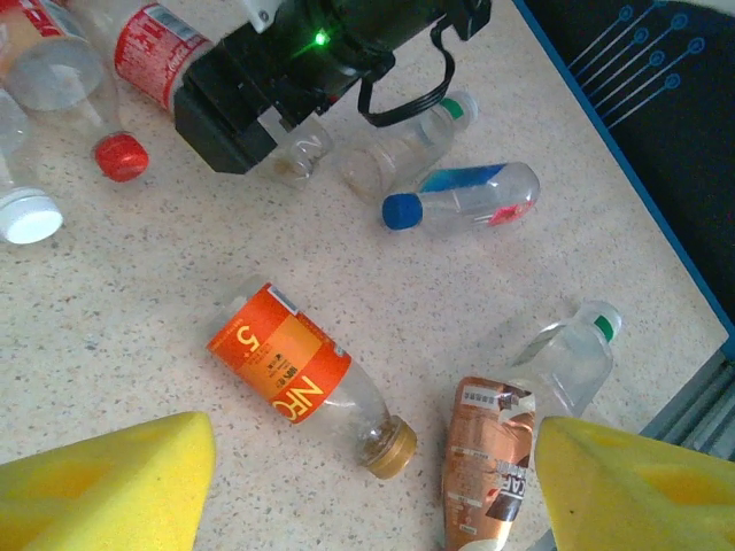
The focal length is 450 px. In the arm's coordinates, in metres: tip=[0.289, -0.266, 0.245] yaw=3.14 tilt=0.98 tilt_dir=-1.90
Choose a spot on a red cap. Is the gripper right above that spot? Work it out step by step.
Red cap: at (121, 155)
Spot straight below the gripper: (219, 464)
Gap right in the picture ~ -0.094 m
Gap up in the picture ~ 0.182 m
Picture right, in the arm's axes = (cos(yaw), sin(yaw)) = (cos(3.14), sin(3.14)) = (-1.000, 0.002)
Picture up, in the arm's axes = (-sin(yaw), cos(yaw)) = (-0.002, -1.000)
Move = gap right * picture right + gap up * picture up = -0.094 * (-1.000, 0.002) + 0.182 * (-0.002, -1.000) = (0.094, -0.182) m
Goal = tip + move = (0.289, -0.266) + (0.094, -0.182) = (0.383, -0.448) m
Distance to move = sqrt(0.094**2 + (-0.182)**2) = 0.205 m
Lined up (within 0.02 m)? 0.205 >= 0.02, so no
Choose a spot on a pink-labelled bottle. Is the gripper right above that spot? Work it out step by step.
Pink-labelled bottle: at (54, 74)
Spot straight below the gripper: (219, 464)
Gap right in the picture ~ -0.142 m
Gap up in the picture ~ 0.225 m
Picture right, in the arm's axes = (cos(yaw), sin(yaw)) = (cos(3.14), sin(3.14)) = (-1.000, 0.002)
Picture up, in the arm's axes = (-sin(yaw), cos(yaw)) = (-0.002, -1.000)
Move = gap right * picture right + gap up * picture up = -0.142 * (-1.000, 0.002) + 0.225 * (-0.002, -1.000) = (0.142, -0.225) m
Goal = tip + move = (0.289, -0.266) + (0.142, -0.225) = (0.431, -0.491) m
Distance to move = sqrt(0.142**2 + (-0.225)**2) = 0.266 m
Lined up (within 0.02 m)? 0.266 >= 0.02, so no
